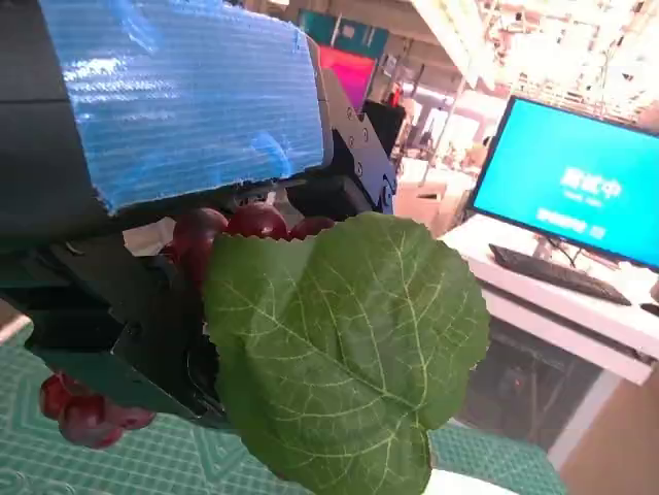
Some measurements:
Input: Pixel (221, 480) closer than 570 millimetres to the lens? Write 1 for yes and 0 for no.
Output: 1
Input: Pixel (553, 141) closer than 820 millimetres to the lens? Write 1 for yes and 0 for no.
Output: 0
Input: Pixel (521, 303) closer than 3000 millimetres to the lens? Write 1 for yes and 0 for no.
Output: 1
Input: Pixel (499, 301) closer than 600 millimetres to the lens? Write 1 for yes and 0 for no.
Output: 0
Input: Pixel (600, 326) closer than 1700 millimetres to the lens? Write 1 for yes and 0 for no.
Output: 1
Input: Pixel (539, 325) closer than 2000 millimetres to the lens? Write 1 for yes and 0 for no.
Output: 1
